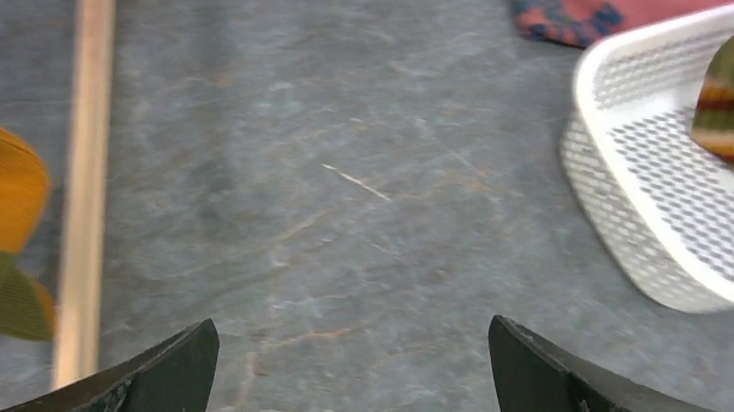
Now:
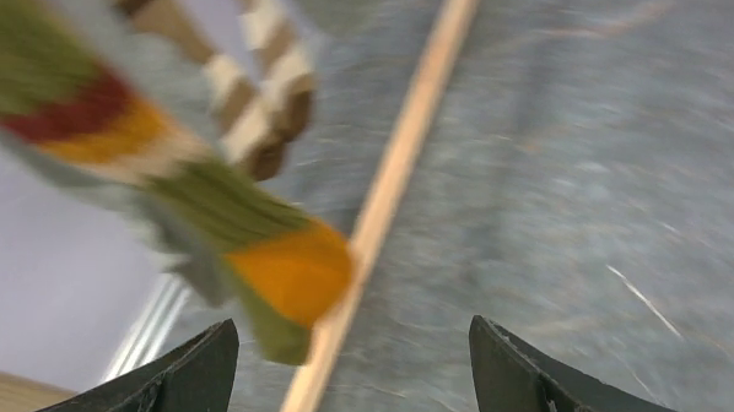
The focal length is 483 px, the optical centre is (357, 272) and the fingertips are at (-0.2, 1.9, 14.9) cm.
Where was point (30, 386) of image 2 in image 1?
out of view
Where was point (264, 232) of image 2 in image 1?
out of view
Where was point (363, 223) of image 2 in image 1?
[74, 193]
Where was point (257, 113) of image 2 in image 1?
out of view
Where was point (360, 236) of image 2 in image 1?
[74, 211]
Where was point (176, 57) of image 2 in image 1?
out of view
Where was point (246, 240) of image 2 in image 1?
out of view
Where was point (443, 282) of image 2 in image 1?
[184, 226]
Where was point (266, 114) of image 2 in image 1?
out of view
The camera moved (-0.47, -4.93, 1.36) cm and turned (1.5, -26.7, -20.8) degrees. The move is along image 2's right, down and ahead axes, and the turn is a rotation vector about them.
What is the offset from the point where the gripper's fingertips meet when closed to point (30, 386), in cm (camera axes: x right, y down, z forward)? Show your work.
Match in image 1: out of view, so can't triangulate
Depth by eye ≈ 15.4 cm
Right of the camera ≈ -10.6 cm
Down from the camera ≈ 3.7 cm
Offset = (right, down, depth) − fingertips = (-10.6, 3.7, 15.4) − (-0.2, 1.9, 14.9) = (-10.4, 1.8, 0.5) cm
Between the fingers? no
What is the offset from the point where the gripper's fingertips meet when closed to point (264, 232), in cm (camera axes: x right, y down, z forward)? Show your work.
Match in image 1: out of view, so can't triangulate
Depth by eye ≈ 14.9 cm
Right of the camera = (x − centre x) × depth ÷ focal length = (264 − 357) × 14.9 ÷ 483 = -2.9 cm
Down from the camera = (y − centre y) × depth ÷ focal length = (232 − 272) × 14.9 ÷ 483 = -1.2 cm
Offset = (right, down, depth) − fingertips = (-2.9, -1.2, 14.9) − (-0.2, 1.9, 14.9) = (-2.7, -3.1, 0.0) cm
Between the fingers? no
